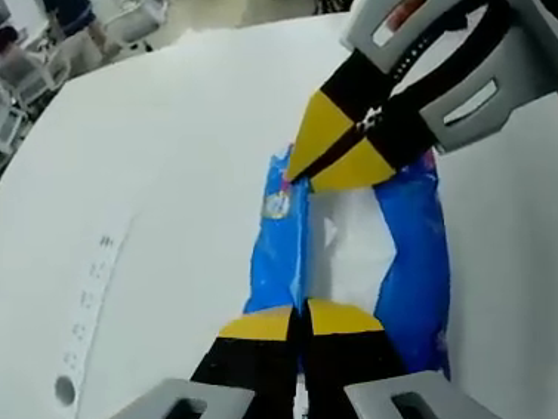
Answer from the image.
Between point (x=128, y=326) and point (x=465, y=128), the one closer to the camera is point (x=465, y=128).
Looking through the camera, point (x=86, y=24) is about 210.7 centimetres away.
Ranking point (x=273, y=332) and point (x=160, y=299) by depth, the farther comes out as point (x=160, y=299).
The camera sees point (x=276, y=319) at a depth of 10.0 centimetres.
